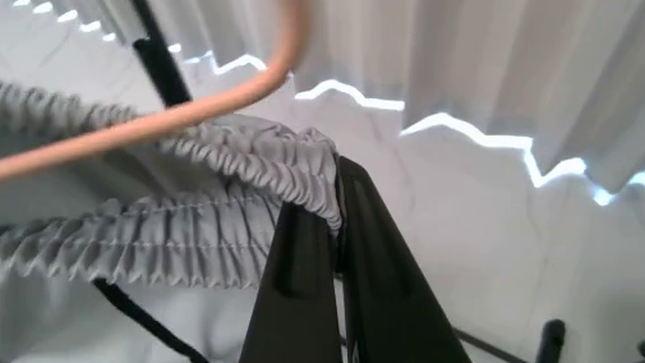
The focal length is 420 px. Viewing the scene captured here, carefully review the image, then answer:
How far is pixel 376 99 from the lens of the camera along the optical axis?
1.42 meters

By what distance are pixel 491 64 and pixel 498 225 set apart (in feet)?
1.41

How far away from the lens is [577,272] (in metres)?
1.07

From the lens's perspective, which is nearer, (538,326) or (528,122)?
(538,326)

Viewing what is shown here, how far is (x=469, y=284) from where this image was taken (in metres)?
1.07

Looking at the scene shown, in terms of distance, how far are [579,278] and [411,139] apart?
1.900 ft

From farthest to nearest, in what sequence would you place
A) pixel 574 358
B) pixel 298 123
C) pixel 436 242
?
1. pixel 298 123
2. pixel 436 242
3. pixel 574 358

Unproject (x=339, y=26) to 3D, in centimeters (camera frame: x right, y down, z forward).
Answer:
(5.0, -48.0, 127.6)

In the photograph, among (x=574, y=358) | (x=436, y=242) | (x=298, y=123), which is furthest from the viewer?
(x=298, y=123)

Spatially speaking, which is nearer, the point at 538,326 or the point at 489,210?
the point at 538,326

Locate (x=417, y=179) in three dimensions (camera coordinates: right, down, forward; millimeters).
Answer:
(278, -8, 1253)

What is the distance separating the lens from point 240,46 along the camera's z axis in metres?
1.59

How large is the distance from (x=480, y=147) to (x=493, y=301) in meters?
0.47

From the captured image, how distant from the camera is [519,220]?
3.796 ft

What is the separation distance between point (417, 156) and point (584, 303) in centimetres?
56.8

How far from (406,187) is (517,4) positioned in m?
0.54

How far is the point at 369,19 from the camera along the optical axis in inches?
46.67

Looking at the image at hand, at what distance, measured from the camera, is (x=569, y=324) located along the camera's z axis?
1.00 meters

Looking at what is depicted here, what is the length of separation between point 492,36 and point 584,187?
506mm

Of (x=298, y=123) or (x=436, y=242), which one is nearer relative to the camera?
(x=436, y=242)

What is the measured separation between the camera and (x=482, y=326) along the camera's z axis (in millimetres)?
1011

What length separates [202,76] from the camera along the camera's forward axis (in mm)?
1610

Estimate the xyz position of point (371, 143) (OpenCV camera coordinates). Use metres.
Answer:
(0.153, -0.123, 1.343)
